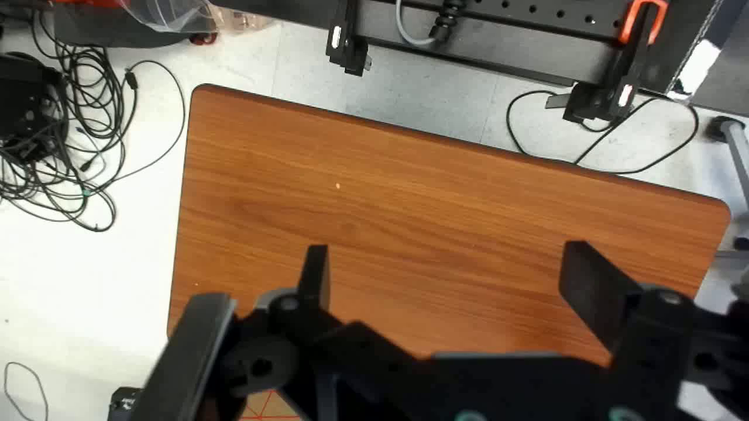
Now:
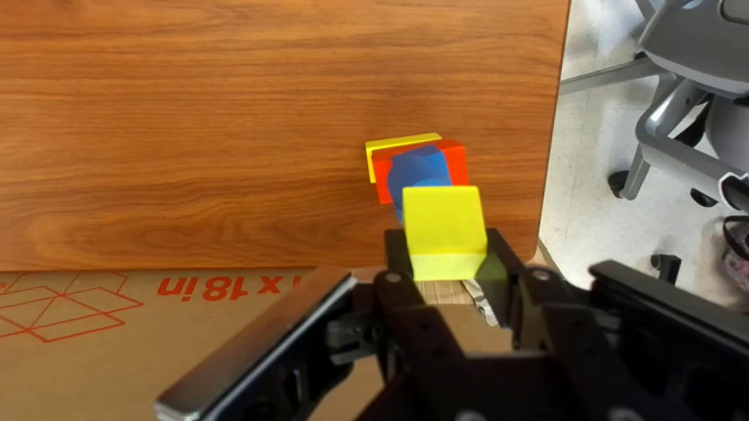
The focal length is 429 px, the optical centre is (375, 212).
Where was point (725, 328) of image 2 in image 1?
on the gripper
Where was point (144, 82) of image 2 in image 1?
[381, 285]
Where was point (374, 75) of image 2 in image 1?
[534, 319]
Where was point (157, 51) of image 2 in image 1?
[396, 270]
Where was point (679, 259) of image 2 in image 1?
out of view
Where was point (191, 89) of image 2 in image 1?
[409, 296]
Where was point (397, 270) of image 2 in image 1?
on the gripper
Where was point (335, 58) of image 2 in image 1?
[511, 303]
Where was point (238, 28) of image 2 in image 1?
[453, 270]
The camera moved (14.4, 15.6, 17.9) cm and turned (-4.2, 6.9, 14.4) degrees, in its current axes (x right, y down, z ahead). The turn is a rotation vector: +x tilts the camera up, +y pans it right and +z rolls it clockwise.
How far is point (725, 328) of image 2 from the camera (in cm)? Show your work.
Match in image 1: it moves with the camera, so can't triangulate
Estimated depth ≈ 10.3 cm
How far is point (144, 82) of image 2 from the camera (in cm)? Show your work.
Match in image 1: (381, 285)
Lens distortion: small
With the camera's turn undone = (381, 285) rotated by (4.2, -6.9, -14.4) degrees = (344, 256)
Parallax in x = 344 - 144 = 200 px
Pixels from centre = 344 - 375 = -31 px
Depth = (focal length * move right - pixels from centre * move ahead) / parallax = (429 * 14.4 - (-31) * 17.9) / 200 = (6177.6 - (-554.9)) / 200 = 6732.5 / 200 = 33.7 cm
